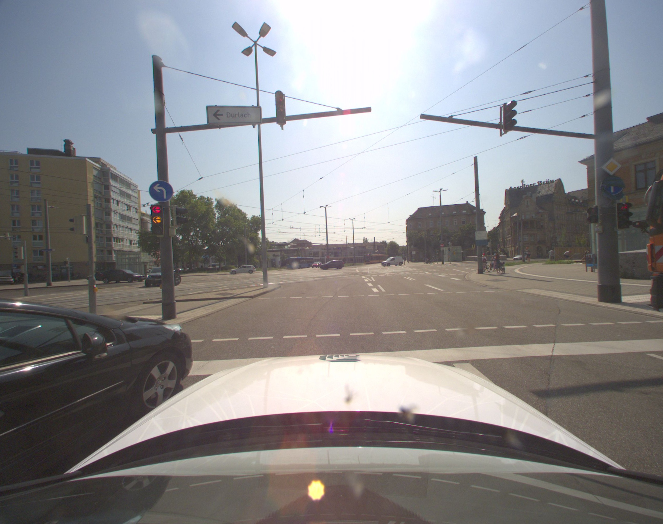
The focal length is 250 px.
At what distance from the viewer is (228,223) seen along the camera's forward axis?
65729 millimetres

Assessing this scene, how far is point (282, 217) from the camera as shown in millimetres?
23370

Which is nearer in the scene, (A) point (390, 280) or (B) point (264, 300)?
(B) point (264, 300)

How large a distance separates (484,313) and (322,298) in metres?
5.88

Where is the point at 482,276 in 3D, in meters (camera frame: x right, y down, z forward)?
(11.30, 1.23, 19.16)

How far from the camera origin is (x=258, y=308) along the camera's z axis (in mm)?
8310

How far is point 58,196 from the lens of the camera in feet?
151

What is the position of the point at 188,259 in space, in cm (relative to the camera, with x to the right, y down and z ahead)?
(-4172, -29, 6995)

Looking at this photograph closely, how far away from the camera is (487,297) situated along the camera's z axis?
9.92 meters

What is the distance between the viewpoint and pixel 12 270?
4437 cm

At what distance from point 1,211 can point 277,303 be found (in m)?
67.4

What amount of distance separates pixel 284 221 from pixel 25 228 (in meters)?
55.6

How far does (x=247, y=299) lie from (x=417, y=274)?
16943mm

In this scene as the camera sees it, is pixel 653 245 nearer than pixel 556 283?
Yes

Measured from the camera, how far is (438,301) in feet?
29.6

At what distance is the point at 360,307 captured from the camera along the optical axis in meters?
8.21

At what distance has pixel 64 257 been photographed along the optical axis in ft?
152

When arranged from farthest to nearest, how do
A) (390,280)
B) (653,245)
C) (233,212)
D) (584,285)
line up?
(233,212), (390,280), (584,285), (653,245)

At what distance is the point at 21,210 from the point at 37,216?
217 cm

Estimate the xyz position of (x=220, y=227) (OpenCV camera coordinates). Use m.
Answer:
(-29.38, -8.20, 63.19)

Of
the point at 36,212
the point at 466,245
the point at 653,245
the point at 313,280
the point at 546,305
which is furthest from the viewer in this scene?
the point at 466,245

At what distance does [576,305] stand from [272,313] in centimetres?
968
